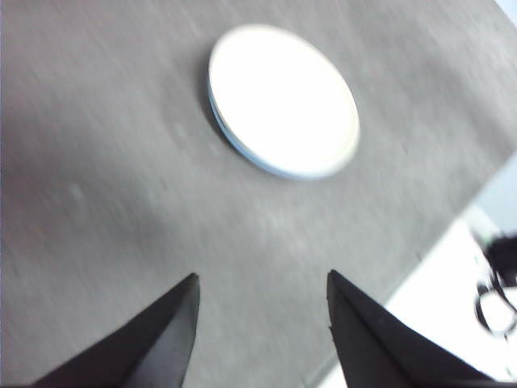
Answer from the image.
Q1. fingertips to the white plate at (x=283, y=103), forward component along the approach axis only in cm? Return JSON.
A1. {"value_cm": 38.3}

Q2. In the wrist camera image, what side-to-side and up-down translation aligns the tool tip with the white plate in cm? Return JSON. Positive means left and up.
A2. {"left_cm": -2.3, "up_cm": 1.5}

